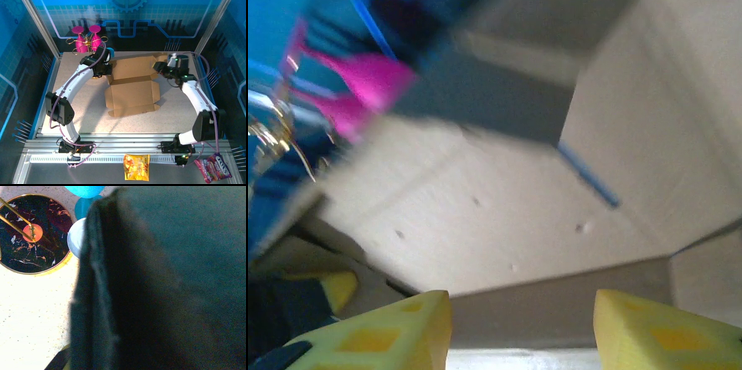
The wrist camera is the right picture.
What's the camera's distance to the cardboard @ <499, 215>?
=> 0.197 m
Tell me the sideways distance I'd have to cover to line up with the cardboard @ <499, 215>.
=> Left by 0.012 m
